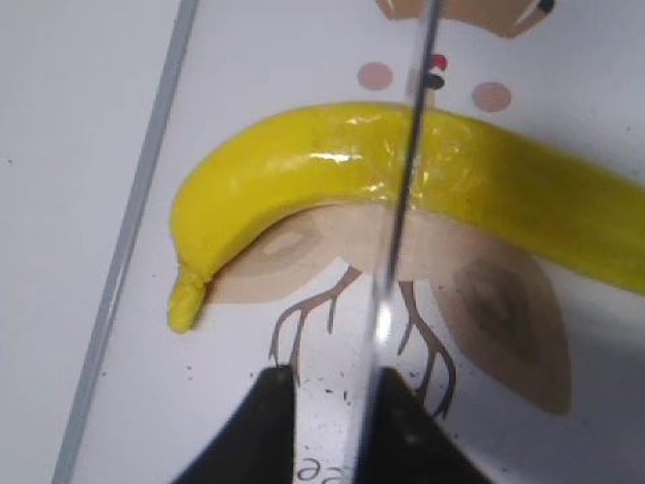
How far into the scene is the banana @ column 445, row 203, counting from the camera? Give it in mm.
205 millimetres
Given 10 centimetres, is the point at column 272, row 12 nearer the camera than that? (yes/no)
no
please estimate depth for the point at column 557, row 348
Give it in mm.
214 millimetres
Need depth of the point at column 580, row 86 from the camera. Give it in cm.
21.5 centimetres
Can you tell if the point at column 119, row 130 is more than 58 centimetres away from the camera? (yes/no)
no
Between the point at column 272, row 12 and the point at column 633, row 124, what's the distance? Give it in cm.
13.2 centimetres
